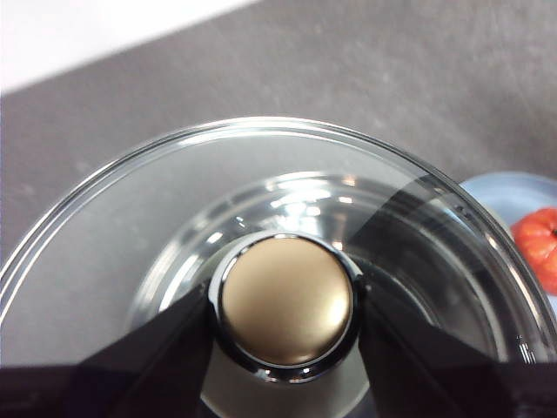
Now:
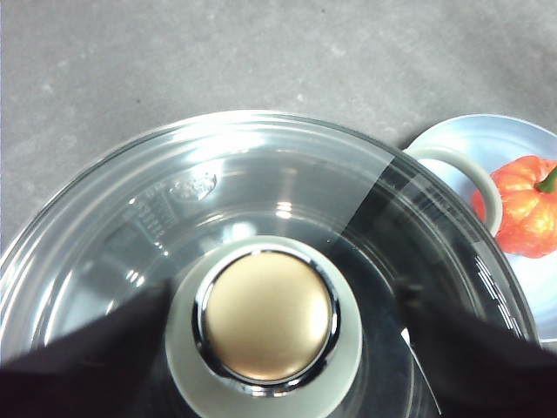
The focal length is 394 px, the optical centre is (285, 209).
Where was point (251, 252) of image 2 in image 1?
moved
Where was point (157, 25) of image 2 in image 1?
[235, 108]
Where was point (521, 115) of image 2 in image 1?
[545, 174]
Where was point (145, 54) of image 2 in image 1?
hidden
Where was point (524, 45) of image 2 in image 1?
[545, 115]
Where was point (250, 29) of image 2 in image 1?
[308, 109]
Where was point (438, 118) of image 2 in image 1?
[469, 177]
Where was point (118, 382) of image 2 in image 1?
on the gripper
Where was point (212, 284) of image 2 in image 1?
moved
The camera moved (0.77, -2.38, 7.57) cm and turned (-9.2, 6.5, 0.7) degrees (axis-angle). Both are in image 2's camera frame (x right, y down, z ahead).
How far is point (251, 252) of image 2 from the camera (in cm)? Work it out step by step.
Same point in image 1: it moved, so can't triangulate
Estimated depth ≈ 13.0 cm
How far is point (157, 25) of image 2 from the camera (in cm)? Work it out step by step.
Same point in image 1: (235, 108)
Lens distortion: small
Without the rotation = (235, 108) rotated by (9.2, -6.5, -0.7) degrees = (183, 35)
Shift in x = 183 - 157 = 26 px
Pixels from centre = 183 - 285 = -102 px
Depth = (focal length · move right - pixels from centre · move ahead) / shift = (394 · 0.77 - (-102) · 7.57) / 26 = (303.38 - (-772.14)) / 26 = 1075.52 / 26 = 41.4 cm
